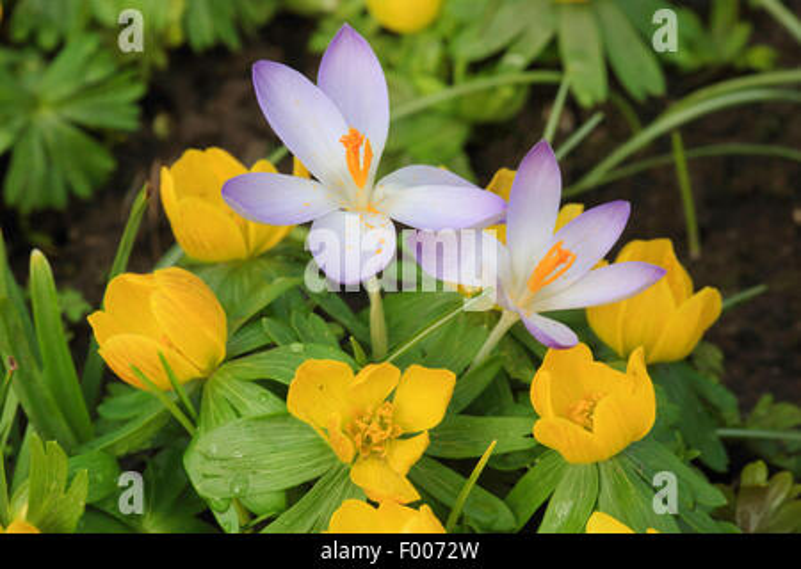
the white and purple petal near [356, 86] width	11 millimeters
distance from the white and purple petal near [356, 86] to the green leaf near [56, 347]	91 millimeters
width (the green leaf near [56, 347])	6 millimeters
